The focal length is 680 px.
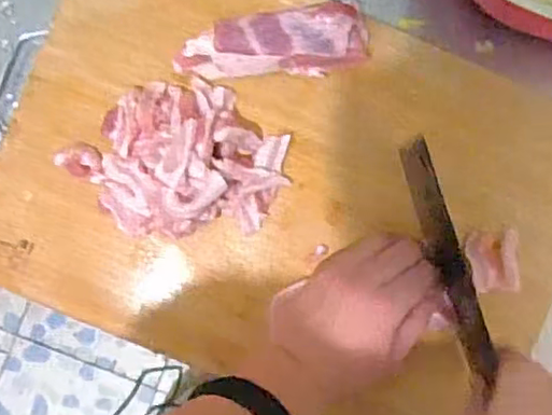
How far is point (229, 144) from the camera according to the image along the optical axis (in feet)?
1.861

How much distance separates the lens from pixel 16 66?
59.9cm

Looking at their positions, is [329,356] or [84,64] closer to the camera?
[329,356]

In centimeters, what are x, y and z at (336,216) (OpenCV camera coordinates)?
(5.1, 0.7, 57.3)

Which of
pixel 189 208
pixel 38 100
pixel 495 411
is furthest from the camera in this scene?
pixel 38 100

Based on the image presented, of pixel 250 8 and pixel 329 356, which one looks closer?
pixel 329 356

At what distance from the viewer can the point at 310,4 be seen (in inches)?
22.18

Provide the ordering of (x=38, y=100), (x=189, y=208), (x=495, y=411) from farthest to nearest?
(x=38, y=100), (x=189, y=208), (x=495, y=411)

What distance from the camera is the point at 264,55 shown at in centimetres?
54.0

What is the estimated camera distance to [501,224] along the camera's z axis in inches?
21.91

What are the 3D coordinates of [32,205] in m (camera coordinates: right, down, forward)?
(-0.201, -0.002, 0.579)

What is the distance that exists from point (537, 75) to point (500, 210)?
0.417 feet

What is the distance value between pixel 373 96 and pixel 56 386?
1.129m

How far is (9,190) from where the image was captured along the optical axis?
580 mm

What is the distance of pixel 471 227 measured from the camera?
56.0cm

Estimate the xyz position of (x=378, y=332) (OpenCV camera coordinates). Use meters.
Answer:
(0.077, 0.094, 0.508)

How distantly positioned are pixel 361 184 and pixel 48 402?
3.651ft

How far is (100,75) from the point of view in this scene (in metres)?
0.585

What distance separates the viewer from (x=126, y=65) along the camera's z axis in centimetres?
58.7

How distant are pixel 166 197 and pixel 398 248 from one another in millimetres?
179

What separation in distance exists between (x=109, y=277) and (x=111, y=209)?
0.185 feet

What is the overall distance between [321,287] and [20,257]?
0.255 m

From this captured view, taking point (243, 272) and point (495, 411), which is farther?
point (243, 272)
